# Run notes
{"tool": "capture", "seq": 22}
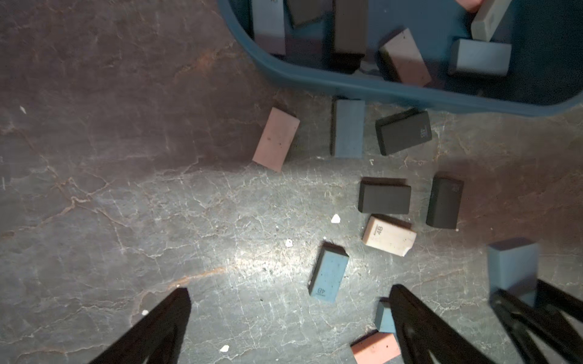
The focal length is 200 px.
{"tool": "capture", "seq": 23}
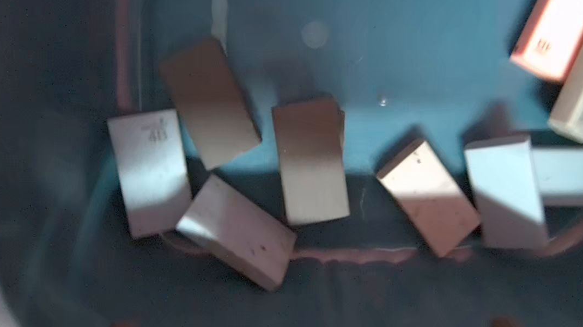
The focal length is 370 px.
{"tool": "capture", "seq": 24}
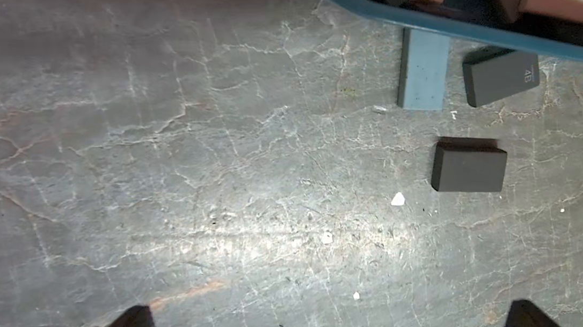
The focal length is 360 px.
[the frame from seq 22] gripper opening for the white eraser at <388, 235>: 2.5 cm.
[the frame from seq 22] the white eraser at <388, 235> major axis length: 4.7 cm.
